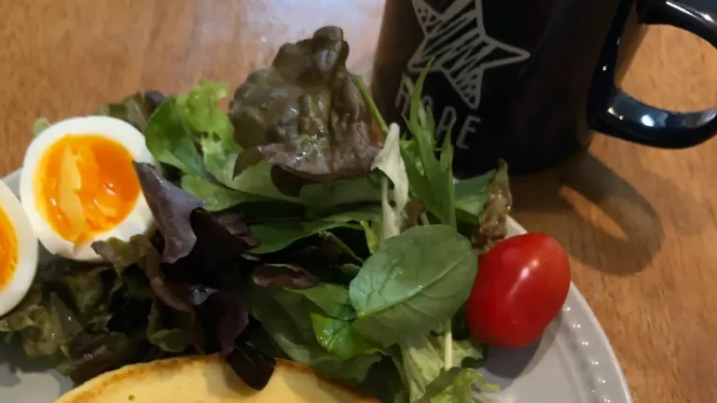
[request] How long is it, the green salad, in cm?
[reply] approx. 12.6 cm
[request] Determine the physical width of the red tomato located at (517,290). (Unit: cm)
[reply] approx. 2.5 cm
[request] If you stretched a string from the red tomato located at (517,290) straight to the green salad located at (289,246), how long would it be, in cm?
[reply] approx. 6.3 cm
